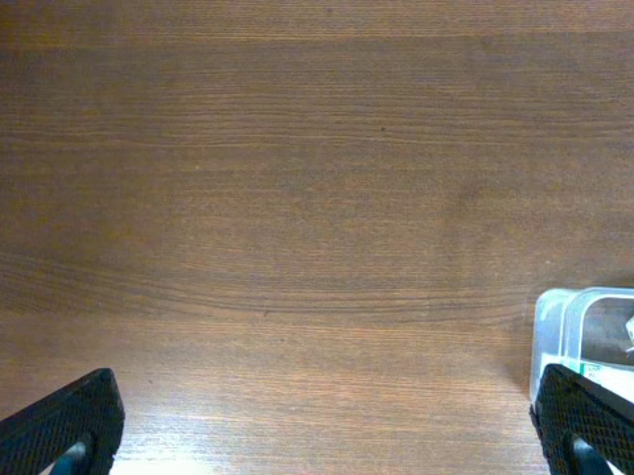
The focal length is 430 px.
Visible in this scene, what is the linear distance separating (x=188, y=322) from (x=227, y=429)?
11.2 cm

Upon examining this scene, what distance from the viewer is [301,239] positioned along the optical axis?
0.420 meters

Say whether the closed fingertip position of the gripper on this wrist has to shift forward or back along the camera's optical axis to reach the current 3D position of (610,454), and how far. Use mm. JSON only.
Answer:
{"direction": "back", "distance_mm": 26}

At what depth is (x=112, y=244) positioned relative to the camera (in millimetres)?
448

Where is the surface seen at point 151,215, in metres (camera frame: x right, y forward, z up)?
(-0.168, 0.443, 0.022)

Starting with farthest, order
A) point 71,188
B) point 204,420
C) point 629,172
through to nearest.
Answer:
point 71,188 > point 204,420 > point 629,172

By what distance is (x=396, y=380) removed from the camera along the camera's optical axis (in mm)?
403

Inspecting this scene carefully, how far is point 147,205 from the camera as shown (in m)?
0.444

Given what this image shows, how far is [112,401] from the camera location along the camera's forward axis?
3.72 inches

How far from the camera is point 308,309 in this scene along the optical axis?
16.43 inches

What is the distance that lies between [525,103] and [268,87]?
0.247 meters

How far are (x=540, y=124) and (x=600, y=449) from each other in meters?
0.385

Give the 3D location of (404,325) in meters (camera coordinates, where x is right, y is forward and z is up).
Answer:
(0.084, 0.404, -0.083)

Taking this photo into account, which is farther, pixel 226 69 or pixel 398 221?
pixel 226 69

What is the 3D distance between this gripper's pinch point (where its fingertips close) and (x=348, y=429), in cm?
34.8

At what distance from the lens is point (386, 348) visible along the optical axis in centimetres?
40.5

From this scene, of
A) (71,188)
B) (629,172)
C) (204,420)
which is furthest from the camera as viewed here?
(71,188)

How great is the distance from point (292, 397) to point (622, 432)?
1.243 ft

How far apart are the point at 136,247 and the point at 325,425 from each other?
0.260 metres

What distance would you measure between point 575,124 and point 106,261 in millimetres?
479

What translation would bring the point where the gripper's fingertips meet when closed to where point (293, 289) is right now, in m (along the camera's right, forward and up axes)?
(-0.025, 0.325, -0.017)

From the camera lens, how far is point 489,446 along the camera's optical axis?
38.9 cm

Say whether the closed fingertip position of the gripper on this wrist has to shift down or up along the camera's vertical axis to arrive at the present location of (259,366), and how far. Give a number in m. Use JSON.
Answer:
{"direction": "down", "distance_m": 0.092}

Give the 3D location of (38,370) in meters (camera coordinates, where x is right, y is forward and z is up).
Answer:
(-0.290, 0.455, -0.139)

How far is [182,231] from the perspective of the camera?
0.438m

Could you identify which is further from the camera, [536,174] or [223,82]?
[223,82]
